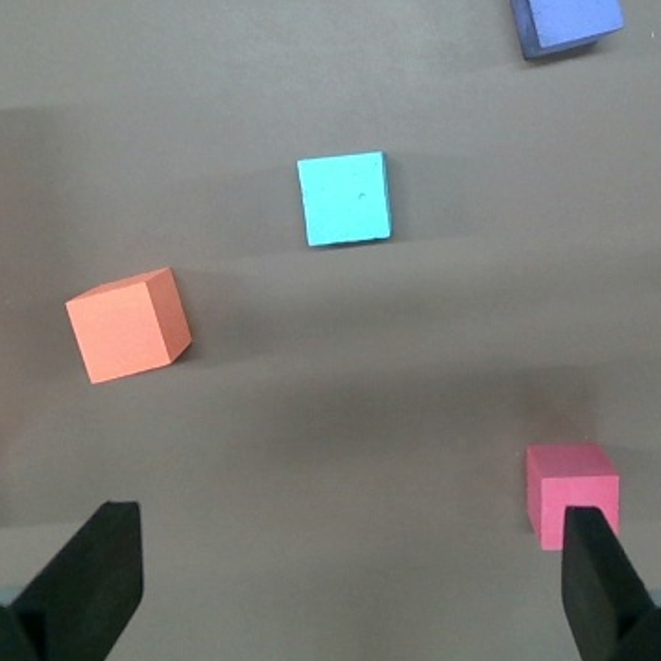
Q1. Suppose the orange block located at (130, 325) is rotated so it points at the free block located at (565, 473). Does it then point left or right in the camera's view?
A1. right

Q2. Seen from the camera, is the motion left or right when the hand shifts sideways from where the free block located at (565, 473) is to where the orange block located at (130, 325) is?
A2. left

